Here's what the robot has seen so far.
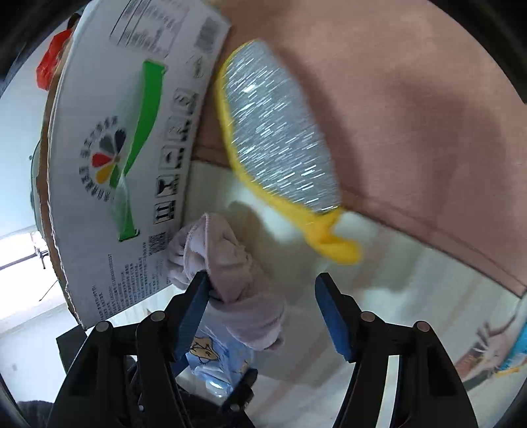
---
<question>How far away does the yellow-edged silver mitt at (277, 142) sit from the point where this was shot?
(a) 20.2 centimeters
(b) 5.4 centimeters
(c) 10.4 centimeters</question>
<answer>(c) 10.4 centimeters</answer>
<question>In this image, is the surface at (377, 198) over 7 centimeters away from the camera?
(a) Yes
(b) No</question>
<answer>(a) Yes</answer>
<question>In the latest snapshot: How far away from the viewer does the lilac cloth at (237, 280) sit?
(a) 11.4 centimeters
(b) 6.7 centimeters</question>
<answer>(a) 11.4 centimeters</answer>
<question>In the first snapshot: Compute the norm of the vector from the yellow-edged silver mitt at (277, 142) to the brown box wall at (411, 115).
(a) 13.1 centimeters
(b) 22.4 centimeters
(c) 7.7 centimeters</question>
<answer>(c) 7.7 centimeters</answer>
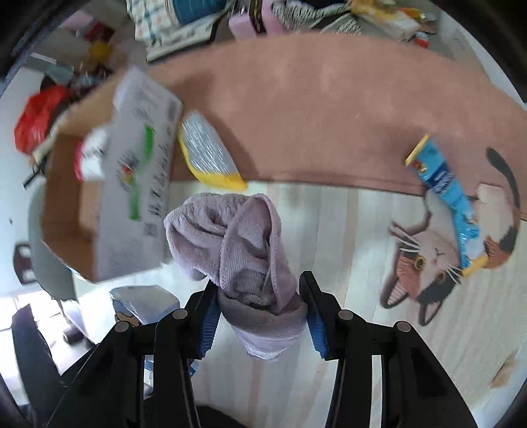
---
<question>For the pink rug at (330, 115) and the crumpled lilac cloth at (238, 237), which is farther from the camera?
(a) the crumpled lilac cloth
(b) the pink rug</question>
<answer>(b) the pink rug</answer>
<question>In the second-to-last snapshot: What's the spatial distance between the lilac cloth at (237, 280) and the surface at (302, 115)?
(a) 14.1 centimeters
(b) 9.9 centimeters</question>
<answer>(b) 9.9 centimeters</answer>
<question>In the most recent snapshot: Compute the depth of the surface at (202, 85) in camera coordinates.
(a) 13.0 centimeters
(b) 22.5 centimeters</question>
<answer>(b) 22.5 centimeters</answer>
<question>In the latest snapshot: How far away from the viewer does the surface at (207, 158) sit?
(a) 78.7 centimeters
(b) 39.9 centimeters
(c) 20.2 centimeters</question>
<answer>(c) 20.2 centimeters</answer>
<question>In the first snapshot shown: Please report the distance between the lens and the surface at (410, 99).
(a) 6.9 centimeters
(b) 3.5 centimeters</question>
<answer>(a) 6.9 centimeters</answer>
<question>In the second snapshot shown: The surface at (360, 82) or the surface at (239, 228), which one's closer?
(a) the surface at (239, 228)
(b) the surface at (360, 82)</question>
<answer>(a) the surface at (239, 228)</answer>
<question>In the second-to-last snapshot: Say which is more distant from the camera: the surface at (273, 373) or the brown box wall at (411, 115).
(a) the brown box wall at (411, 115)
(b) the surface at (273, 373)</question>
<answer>(b) the surface at (273, 373)</answer>
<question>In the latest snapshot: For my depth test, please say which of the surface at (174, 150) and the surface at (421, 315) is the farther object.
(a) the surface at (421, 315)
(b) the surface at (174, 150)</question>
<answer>(b) the surface at (174, 150)</answer>
